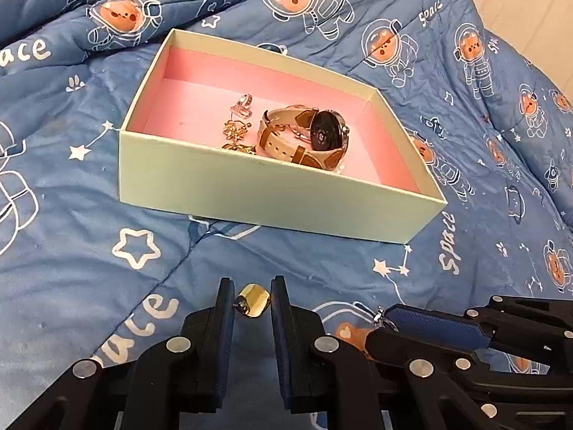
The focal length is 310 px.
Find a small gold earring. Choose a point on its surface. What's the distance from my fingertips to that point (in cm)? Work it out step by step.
Where the fingertips would meet: at (253, 286), depth: about 13.1 cm
Small gold earring: at (253, 300), depth: about 12.5 cm
Forward = object depth - fingertip depth = 12.5 - 13.1 = -0.6 cm
Right of the fingertips: about 0.0 cm
Down from the fingertips: about 0.4 cm
Total distance = sqrt(forward^2 + right^2 + down^2) = sqrt((-0.6)^2 + 0.0^2 + 0.4^2) = 0.7 cm
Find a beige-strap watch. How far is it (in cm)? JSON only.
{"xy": [305, 136], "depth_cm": 24.9}
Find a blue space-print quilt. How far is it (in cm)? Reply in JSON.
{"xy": [2, 270], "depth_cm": 10.1}
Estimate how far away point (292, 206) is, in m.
0.167
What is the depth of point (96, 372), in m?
0.064
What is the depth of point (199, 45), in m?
0.231
